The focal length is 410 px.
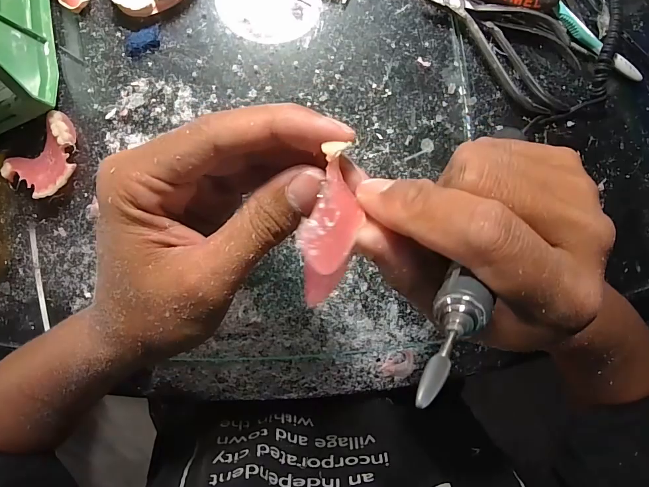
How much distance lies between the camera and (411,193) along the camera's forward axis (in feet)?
0.375

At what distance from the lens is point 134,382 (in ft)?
0.836

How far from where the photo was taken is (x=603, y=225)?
10.5 cm

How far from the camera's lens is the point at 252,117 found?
11.9 cm

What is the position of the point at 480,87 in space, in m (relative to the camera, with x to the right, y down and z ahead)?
(0.110, -0.102, 0.249)

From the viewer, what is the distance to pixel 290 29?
62.2 centimetres

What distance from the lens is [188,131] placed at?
0.120 m

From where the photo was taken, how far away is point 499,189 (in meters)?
0.108

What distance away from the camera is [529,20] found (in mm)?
240

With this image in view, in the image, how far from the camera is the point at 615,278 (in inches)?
11.27

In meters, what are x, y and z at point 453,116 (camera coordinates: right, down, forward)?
(0.087, -0.081, 0.251)

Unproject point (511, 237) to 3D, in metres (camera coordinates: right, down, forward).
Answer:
(0.048, -0.001, 0.097)

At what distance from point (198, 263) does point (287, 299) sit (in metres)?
0.130

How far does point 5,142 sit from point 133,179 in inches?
7.47
